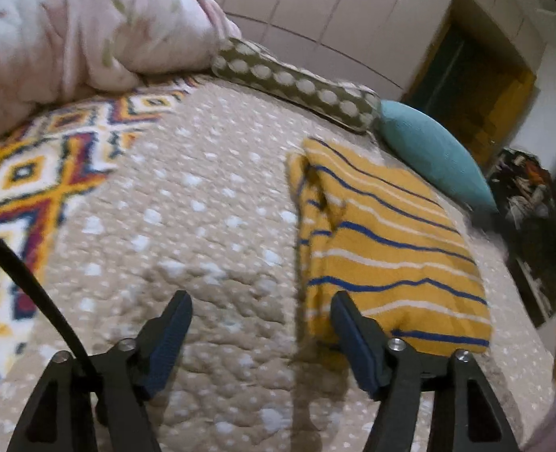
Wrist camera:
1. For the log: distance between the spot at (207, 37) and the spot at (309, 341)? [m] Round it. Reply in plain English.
The vector from the spot at (207, 37) to the spot at (309, 341) has a length of 0.56 metres.
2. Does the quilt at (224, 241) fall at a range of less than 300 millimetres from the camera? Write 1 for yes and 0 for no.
1
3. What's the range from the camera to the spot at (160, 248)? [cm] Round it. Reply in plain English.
The depth of the spot at (160, 248) is 15 centimetres.
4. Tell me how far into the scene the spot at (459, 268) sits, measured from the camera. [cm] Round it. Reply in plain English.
The camera sees the spot at (459, 268) at a depth of 20 centimetres.
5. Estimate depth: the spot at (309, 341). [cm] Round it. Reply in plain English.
In this image, the depth of the spot at (309, 341) is roughly 15 centimetres.
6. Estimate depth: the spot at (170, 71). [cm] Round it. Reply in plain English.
From the viewpoint of this photo, the spot at (170, 71) is 43 centimetres away.
